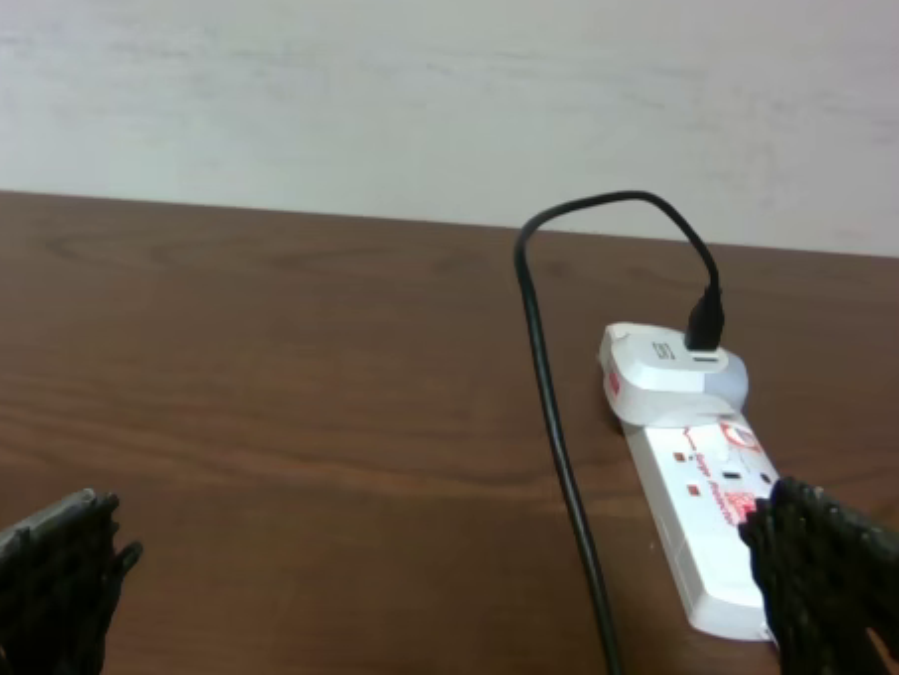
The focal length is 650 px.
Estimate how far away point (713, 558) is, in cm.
26.0
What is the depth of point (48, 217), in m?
0.57
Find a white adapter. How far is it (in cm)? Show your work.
Location: (675, 388)
Opposite edges: (648, 497), (763, 454)
Size in pixels = √((763 − 648)² + (497 − 454)²) = 123 px
Actual size ≈ 6.1 cm
Distance = focal length × actual size ÷ size in pixels = 650 × 6.1 ÷ 123 = 32.2 cm
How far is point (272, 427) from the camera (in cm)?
35.1
